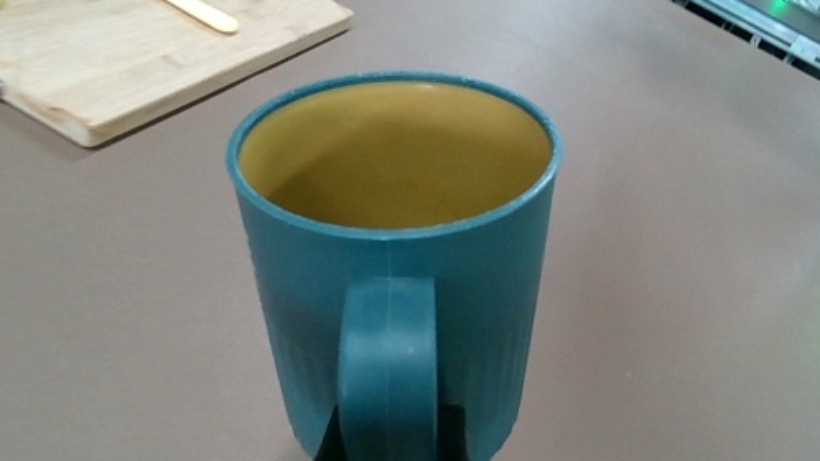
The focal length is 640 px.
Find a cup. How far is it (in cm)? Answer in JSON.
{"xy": [394, 193], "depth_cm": 19.2}
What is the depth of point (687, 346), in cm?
43.5
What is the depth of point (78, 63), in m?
0.40
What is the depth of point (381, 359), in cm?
11.5
